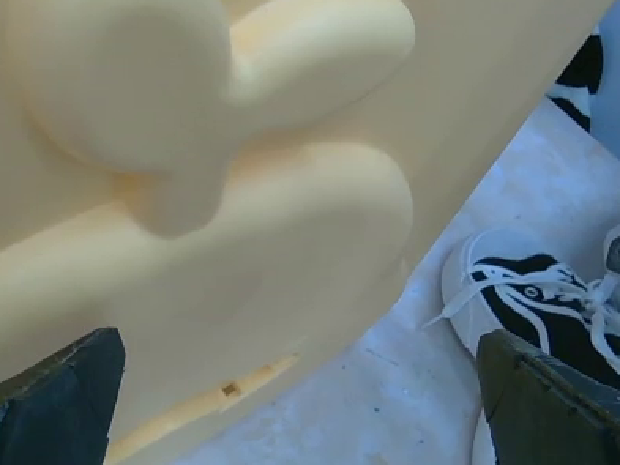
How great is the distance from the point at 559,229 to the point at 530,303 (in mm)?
183

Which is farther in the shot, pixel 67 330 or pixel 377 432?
pixel 377 432

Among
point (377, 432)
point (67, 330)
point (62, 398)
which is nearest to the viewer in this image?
point (62, 398)

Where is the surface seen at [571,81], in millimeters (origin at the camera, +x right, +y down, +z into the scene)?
(281, -162, 674)

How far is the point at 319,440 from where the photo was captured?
0.376 m

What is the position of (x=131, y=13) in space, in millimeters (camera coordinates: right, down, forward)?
(-27, -33, 94)

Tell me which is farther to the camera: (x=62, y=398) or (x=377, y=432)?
(x=377, y=432)

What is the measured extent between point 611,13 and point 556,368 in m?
0.648

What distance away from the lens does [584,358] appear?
0.333m

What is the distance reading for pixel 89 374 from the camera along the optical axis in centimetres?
12.6

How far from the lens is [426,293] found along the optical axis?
0.466m

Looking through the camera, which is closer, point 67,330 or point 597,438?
point 597,438

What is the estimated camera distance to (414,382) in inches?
16.43

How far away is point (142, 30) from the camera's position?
98 millimetres

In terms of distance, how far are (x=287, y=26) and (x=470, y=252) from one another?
13.97 inches

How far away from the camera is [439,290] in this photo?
1.545 feet

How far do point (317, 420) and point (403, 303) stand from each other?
116 mm

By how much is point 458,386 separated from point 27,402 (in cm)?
36.8

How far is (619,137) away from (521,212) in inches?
9.09

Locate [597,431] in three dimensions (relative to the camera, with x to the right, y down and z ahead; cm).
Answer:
(4.2, 2.9, 8.8)

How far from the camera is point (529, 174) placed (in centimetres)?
58.1

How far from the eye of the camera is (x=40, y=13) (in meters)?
0.090

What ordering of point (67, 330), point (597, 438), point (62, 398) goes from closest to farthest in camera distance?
1. point (597, 438)
2. point (62, 398)
3. point (67, 330)
